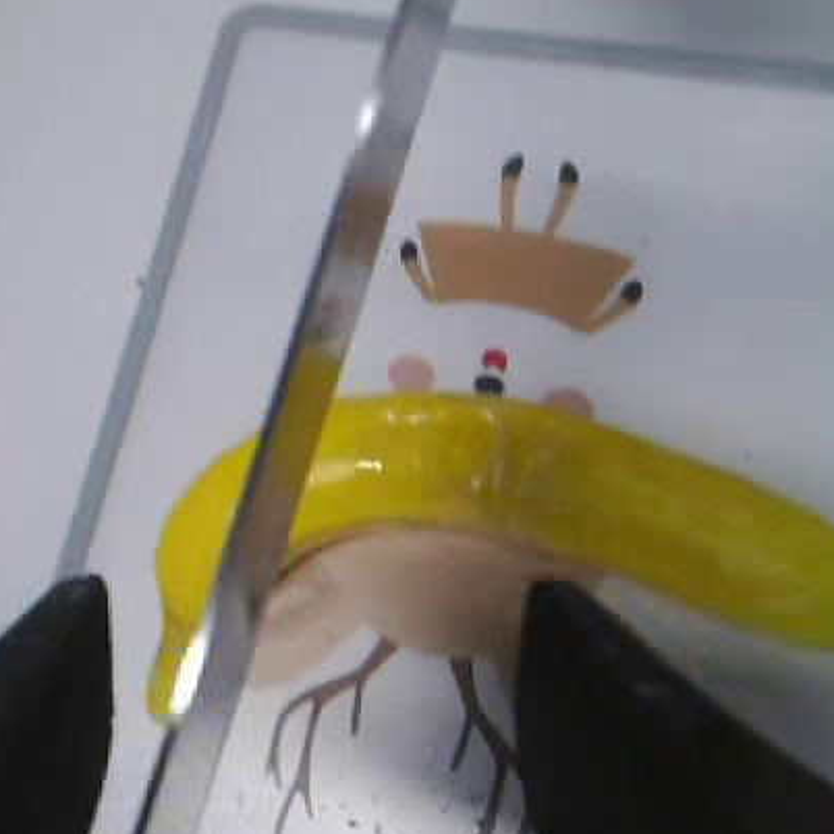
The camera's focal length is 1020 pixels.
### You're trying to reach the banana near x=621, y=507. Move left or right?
right

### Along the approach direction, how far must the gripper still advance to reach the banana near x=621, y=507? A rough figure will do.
5 in

